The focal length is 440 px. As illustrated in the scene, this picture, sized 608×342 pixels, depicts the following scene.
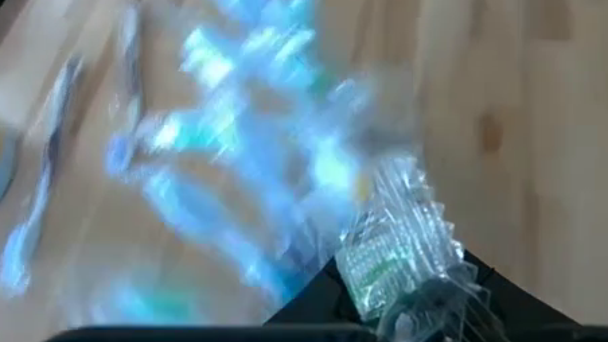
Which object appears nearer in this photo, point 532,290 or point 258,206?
point 532,290

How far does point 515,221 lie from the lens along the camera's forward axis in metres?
0.298

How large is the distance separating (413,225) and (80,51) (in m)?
0.426

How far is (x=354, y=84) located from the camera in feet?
1.207

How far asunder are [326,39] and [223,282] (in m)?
0.226

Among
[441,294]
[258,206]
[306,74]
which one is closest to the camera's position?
[441,294]

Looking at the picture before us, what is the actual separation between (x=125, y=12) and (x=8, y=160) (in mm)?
175

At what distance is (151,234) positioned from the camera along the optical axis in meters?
0.336

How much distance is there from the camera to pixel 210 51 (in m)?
0.404

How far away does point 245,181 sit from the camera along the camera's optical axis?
344 millimetres

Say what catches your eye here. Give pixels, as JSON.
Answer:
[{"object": "clear wrapper", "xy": [405, 256]}]

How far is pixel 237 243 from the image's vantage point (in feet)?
1.058

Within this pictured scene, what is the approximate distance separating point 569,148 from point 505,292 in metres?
0.306

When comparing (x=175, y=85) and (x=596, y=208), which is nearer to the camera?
(x=596, y=208)

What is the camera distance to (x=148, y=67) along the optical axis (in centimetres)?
40.8

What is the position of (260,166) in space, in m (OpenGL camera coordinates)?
(-0.033, 0.004, -0.347)

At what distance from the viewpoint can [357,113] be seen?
0.354 m

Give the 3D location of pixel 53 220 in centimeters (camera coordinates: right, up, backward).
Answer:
(-19.0, -3.8, -35.3)
